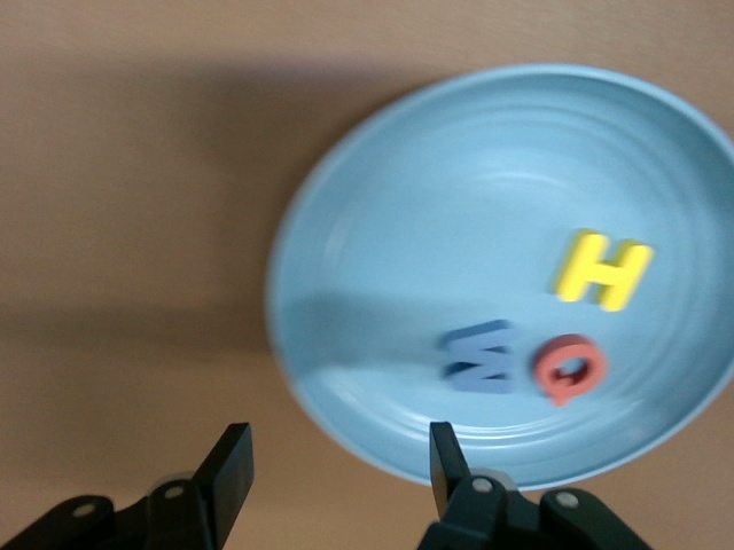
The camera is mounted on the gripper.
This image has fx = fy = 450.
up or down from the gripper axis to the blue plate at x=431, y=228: up
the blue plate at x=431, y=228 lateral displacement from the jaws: right: 3.7 centimeters
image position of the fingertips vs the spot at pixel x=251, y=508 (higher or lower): higher
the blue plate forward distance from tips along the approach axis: 3.3 centimeters
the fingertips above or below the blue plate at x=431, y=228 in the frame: below
